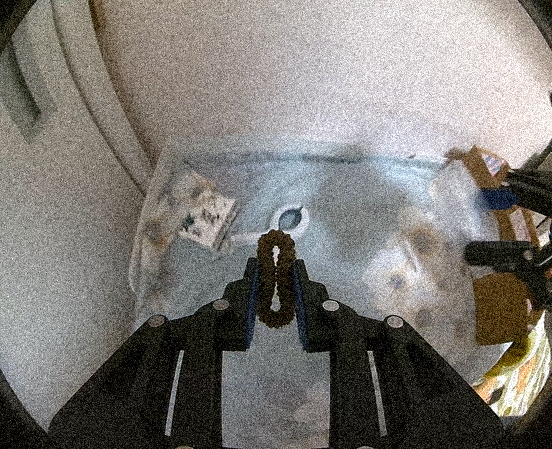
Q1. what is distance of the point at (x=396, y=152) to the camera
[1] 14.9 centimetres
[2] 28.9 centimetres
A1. 2

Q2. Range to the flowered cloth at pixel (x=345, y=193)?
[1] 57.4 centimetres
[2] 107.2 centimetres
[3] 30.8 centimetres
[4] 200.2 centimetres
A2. 3

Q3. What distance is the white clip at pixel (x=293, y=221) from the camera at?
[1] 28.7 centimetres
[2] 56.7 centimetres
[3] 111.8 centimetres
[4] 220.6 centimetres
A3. 1

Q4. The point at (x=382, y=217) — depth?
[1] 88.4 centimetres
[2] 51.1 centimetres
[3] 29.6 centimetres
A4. 3

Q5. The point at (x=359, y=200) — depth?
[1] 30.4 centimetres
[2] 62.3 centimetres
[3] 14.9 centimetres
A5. 1

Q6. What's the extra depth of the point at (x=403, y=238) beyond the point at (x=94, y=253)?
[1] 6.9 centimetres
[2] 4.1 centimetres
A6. 1

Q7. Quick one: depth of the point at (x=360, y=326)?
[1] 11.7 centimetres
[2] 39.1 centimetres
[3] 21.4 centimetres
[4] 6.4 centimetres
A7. 4

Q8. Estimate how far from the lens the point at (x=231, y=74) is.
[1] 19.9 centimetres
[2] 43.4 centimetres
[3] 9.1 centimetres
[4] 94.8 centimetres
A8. 1

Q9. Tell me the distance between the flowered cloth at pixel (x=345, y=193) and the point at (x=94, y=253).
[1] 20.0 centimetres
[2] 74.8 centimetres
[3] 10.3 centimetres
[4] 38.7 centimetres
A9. 4

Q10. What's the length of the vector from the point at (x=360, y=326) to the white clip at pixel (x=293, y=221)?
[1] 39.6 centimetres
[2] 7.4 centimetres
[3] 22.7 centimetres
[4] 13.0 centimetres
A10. 3

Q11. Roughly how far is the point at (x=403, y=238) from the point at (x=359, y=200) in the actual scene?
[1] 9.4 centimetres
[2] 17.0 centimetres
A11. 1

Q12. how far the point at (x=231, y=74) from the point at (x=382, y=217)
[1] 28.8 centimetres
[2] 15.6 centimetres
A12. 1

